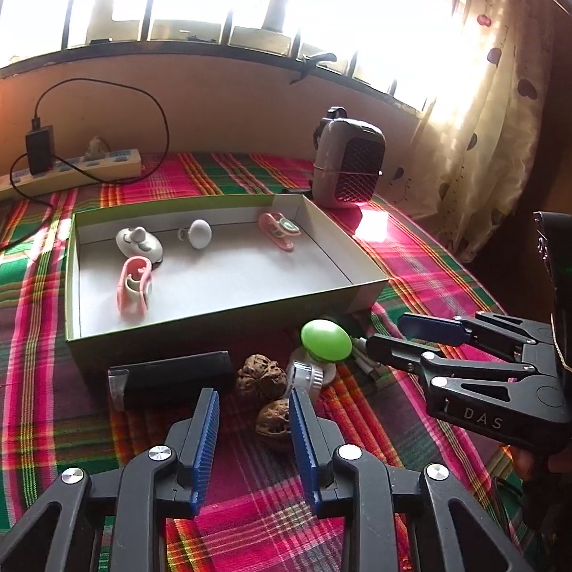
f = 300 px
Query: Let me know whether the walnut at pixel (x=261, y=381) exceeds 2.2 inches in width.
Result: No.
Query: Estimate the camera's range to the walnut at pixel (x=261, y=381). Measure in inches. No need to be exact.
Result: Approximately 6 inches.
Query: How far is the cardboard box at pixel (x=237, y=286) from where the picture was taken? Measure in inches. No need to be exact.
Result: Approximately 9 inches.
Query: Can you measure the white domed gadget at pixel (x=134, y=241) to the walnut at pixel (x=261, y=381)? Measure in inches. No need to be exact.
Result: Approximately 6 inches.
